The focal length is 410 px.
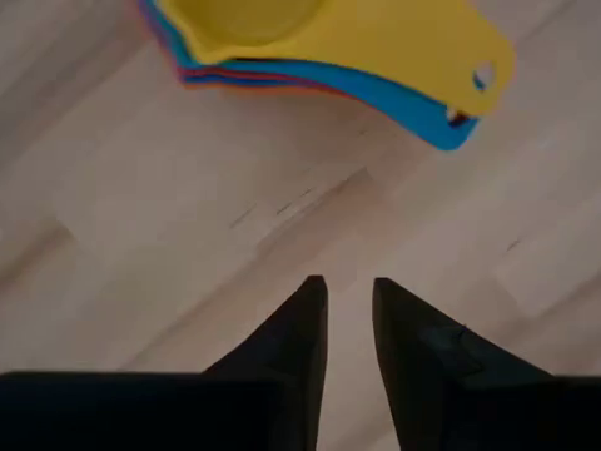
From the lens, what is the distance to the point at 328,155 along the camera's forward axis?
20.8 centimetres

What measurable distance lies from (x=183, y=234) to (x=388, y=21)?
143 millimetres

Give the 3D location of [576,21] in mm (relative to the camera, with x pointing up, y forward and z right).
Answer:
(101, 193, 137)

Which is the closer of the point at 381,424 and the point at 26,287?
the point at 26,287

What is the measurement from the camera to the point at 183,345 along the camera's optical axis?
0.232 metres

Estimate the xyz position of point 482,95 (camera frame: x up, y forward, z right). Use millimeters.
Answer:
(48, 147, 68)

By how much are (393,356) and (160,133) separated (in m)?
0.166

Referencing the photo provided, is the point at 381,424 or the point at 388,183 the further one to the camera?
the point at 381,424

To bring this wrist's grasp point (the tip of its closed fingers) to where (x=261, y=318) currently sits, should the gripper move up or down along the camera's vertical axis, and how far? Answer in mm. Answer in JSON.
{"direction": "down", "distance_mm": 32}

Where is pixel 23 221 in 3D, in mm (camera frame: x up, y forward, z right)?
(2, 215, -143)

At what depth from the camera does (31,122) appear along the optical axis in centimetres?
20.3

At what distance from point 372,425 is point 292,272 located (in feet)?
0.366

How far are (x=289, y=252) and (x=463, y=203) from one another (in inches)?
3.83

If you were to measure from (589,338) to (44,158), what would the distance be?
319 mm

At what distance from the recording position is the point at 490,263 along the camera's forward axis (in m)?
0.222

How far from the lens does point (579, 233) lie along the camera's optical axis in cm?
21.8

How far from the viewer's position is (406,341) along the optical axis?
0.078 meters

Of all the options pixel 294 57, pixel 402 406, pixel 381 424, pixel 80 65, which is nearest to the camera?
pixel 402 406

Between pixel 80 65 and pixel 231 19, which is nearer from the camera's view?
pixel 231 19

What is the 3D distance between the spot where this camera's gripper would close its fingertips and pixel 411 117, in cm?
7.5

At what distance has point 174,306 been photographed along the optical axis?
0.742ft

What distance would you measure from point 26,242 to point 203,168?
0.102 meters

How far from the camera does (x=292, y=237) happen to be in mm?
218

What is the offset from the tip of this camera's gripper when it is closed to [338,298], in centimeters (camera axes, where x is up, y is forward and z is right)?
(-2.1, 11.7, 0.6)

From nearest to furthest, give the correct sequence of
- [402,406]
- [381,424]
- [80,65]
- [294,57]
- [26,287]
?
[402,406] < [294,57] < [80,65] < [26,287] < [381,424]

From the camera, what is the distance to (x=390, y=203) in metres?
0.213

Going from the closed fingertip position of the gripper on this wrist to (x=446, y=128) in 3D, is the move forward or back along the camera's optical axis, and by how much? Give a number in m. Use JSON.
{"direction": "forward", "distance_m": 0.043}
